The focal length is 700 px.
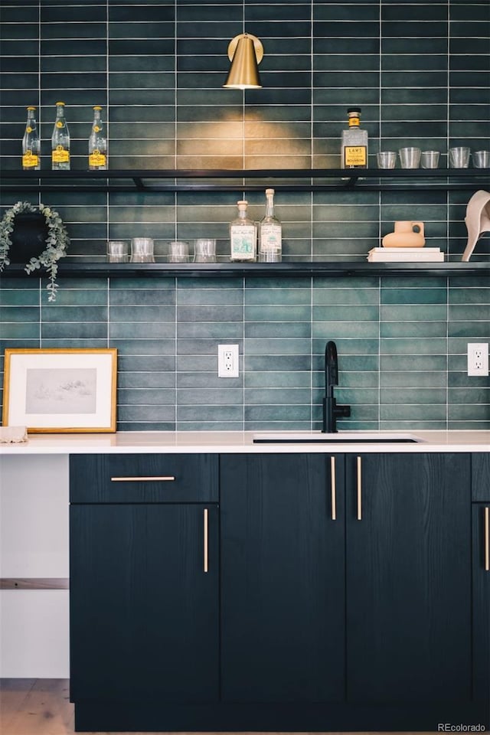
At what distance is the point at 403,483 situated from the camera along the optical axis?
2.21 meters

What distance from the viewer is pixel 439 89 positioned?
278 cm

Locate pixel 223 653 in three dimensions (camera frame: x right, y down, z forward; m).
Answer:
(-0.07, 0.90, 2.21)

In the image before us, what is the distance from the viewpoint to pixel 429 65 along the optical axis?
2777 mm

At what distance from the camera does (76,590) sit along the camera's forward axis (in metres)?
2.21

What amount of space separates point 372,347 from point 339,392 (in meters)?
0.22

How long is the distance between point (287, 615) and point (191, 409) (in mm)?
898

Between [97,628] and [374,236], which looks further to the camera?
[374,236]

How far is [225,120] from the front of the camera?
109 inches

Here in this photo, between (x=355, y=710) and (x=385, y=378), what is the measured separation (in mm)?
1190

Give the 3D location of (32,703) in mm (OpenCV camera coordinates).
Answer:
(-737, 1165, 2445)

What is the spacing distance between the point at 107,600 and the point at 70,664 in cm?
25

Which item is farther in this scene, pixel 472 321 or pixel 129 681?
pixel 472 321

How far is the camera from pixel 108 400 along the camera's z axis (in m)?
2.73

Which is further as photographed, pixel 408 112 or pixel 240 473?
pixel 408 112

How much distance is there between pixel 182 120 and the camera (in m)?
2.78

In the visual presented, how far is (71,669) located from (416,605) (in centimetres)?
110

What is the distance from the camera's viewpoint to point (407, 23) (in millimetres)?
2777

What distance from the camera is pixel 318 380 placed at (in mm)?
2771

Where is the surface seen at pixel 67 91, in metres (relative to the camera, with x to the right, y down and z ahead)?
(-0.70, -1.09, 2.78)

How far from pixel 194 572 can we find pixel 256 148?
1.62 m
